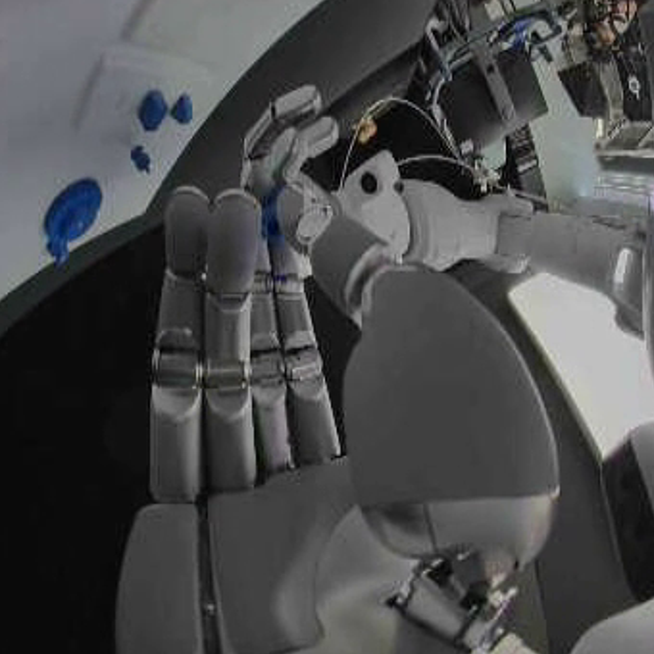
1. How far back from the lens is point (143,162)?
about 17.6 centimetres
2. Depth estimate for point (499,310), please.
about 199.8 centimetres
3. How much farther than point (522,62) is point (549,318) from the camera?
about 87.0 centimetres
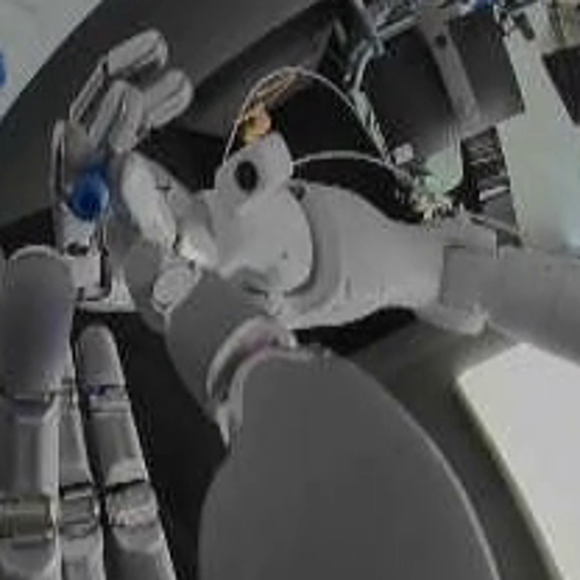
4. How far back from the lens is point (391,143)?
about 131.7 centimetres
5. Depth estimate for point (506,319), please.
about 44.9 centimetres
